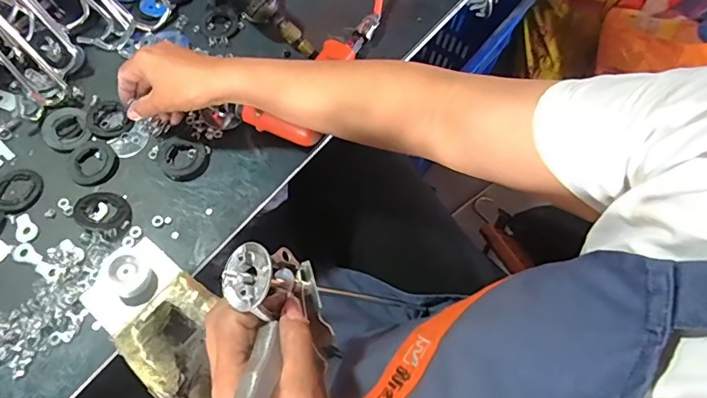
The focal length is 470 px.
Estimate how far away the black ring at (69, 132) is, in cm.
48.9
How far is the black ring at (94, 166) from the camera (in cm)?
47.3
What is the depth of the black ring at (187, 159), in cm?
47.8
